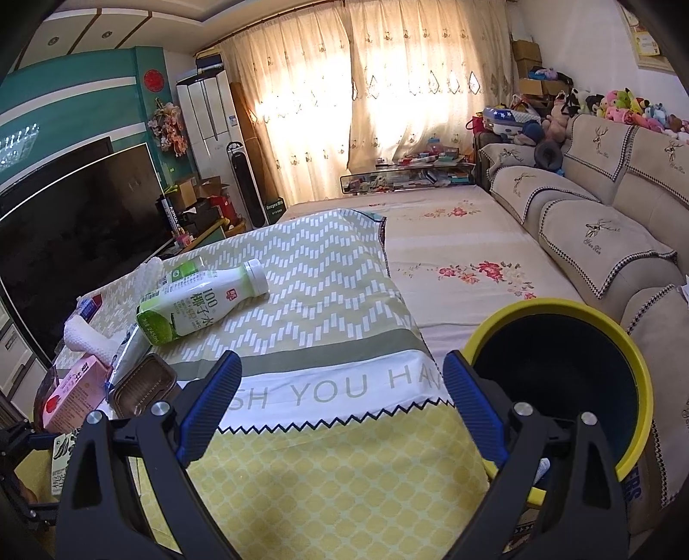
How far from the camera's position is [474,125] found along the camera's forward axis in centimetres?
193.9

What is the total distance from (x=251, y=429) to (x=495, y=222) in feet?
5.58

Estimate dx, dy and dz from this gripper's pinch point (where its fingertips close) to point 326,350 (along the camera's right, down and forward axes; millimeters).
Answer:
(-13, 18, 81)

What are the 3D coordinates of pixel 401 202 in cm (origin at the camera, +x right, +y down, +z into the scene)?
(46.6, -63.0, 198.5)

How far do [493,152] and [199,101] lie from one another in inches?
102.62

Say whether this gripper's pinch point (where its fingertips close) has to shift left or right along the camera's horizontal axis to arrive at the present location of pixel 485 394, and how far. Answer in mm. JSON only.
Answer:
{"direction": "right", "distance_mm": 49}

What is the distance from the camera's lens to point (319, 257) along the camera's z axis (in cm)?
32.7

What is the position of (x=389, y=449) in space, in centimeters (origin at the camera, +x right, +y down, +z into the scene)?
(2.8, 9.9, 13.3)

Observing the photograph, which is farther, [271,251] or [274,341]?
[271,251]

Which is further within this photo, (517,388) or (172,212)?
(172,212)

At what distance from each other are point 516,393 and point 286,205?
2.86 meters

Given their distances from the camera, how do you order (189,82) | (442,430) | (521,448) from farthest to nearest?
(189,82)
(442,430)
(521,448)

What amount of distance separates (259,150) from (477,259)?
94.70 inches

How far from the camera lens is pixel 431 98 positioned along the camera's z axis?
2031mm

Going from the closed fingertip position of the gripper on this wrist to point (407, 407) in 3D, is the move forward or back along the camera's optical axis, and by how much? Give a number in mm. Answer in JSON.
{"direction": "forward", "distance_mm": 24}

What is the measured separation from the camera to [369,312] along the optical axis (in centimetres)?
23.5

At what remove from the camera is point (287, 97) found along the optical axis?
2.19 m

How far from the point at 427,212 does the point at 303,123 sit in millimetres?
1631

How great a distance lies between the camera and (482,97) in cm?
187.3

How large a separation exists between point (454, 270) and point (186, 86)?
8.911 ft

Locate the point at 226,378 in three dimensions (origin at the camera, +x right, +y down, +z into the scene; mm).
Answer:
(-47, 39, 96)

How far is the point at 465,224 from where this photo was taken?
1.48m

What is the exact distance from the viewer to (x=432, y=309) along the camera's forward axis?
37.55 inches

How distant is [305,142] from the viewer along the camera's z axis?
2467mm

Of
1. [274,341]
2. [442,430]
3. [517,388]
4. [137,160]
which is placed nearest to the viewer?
[442,430]

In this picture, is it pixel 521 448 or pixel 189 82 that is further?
pixel 189 82

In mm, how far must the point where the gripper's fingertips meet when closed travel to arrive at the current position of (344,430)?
61
